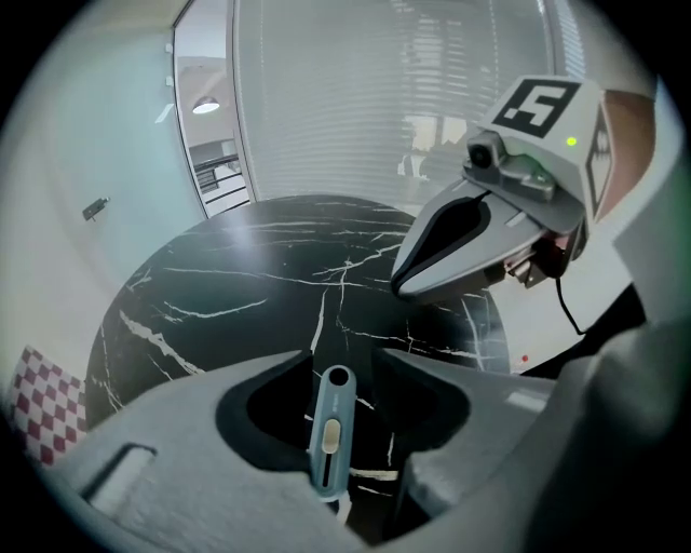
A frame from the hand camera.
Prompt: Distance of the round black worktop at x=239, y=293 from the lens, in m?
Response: 0.210 metres

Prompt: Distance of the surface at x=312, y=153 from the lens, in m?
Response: 0.512 metres

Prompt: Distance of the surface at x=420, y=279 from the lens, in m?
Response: 0.111 metres

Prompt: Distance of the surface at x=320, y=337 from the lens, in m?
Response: 0.163 metres

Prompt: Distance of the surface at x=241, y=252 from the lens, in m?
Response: 0.288 metres

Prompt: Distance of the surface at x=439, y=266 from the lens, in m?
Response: 0.104 metres

